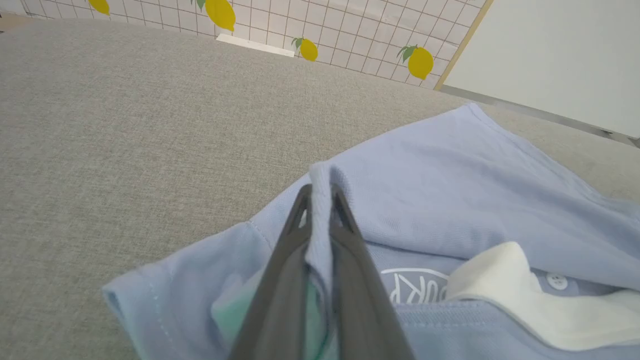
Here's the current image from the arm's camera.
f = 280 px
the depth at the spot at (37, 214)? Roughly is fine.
Close to 5 inches.
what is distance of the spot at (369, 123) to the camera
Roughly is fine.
The depth is 10 inches.
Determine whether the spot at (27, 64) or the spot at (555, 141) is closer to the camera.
It looks like the spot at (27, 64) is nearer.
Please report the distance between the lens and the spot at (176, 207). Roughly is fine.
Looks like 6 inches.
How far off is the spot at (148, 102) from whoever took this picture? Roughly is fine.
About 8 inches from the camera.
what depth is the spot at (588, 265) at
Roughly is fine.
7 inches, roughly.
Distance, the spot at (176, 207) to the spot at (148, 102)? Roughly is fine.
Best guess: 4 inches.
